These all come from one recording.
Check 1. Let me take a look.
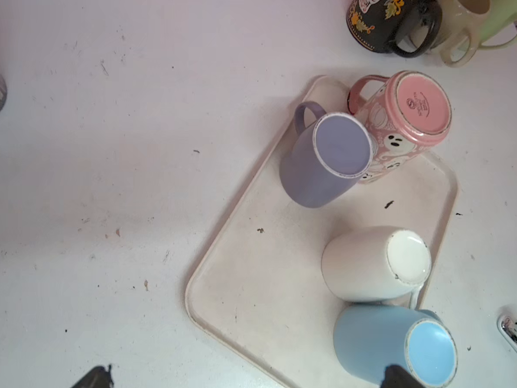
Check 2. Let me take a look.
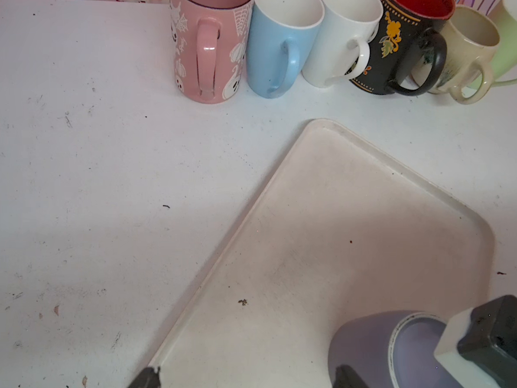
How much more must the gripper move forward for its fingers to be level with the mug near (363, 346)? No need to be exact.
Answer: 0.10 m.
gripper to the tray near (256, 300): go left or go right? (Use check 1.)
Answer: Right for the tray near (256, 300).
